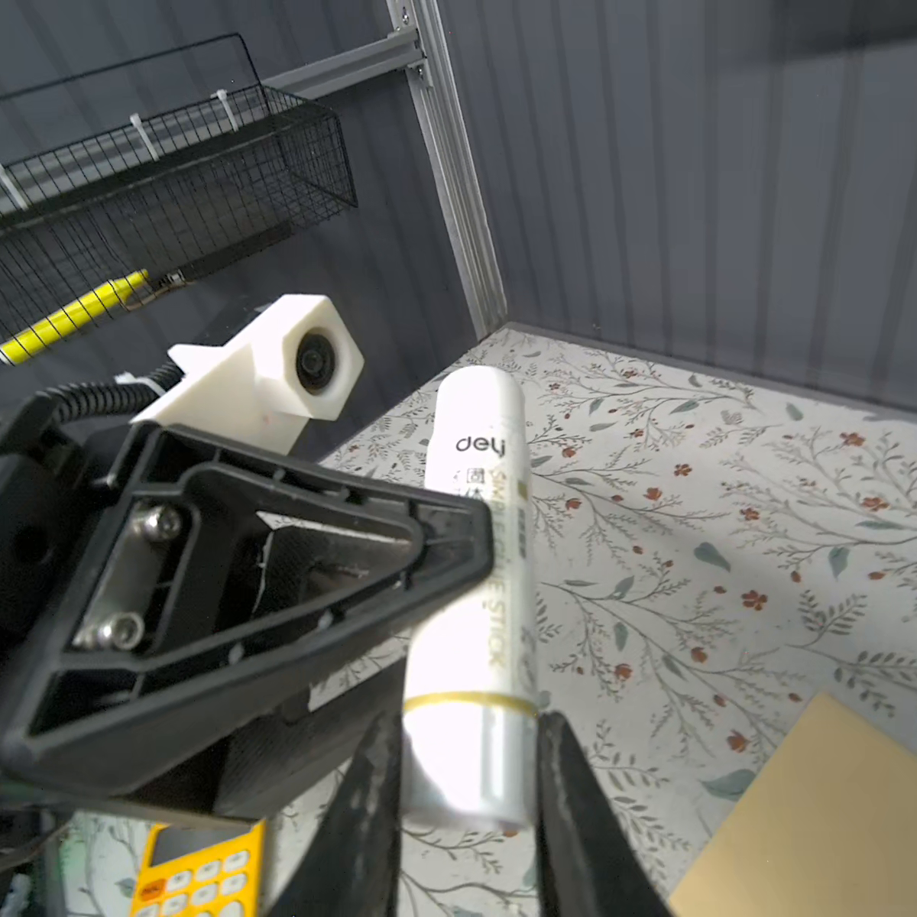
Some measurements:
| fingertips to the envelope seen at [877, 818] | 12 inches |
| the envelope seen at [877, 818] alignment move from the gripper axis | right: 9 inches, down: 8 inches |
